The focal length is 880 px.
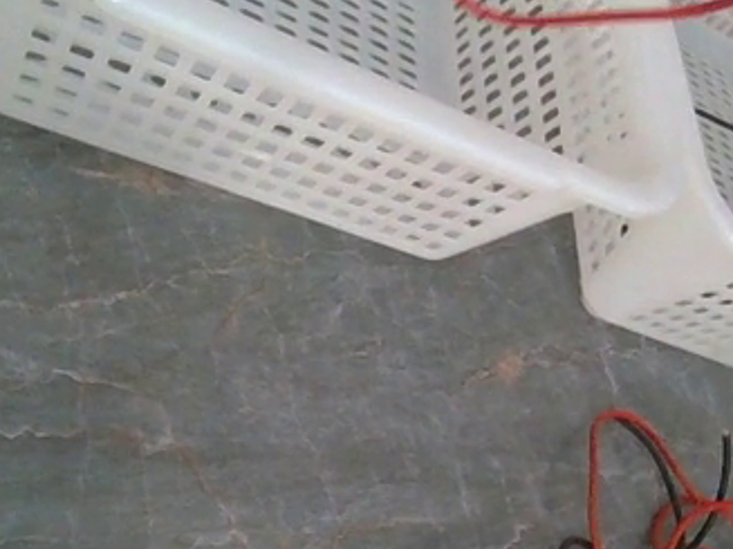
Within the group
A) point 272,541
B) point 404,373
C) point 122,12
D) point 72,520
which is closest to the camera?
point 122,12

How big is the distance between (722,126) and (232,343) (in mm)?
399

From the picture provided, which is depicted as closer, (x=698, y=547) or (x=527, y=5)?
(x=698, y=547)

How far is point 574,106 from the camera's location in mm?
360

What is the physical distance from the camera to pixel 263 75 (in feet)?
0.780

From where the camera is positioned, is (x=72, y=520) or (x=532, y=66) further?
(x=532, y=66)

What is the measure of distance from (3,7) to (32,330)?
9.3cm

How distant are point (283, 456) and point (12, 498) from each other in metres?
0.088

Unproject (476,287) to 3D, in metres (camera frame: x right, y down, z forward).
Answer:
(0.049, 0.007, 0.388)

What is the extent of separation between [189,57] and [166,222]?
8.8 centimetres

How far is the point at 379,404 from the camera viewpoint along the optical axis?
12.98 inches

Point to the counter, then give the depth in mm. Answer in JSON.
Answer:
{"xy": [34, 424], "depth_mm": 262}

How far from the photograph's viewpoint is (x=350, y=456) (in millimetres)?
311

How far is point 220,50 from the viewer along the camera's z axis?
0.232 metres

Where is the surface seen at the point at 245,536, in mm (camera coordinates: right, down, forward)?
(-38, 84, 275)

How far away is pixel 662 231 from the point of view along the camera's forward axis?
0.346 meters

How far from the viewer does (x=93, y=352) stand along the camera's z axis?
11.16 inches

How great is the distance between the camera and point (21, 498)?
0.816 ft
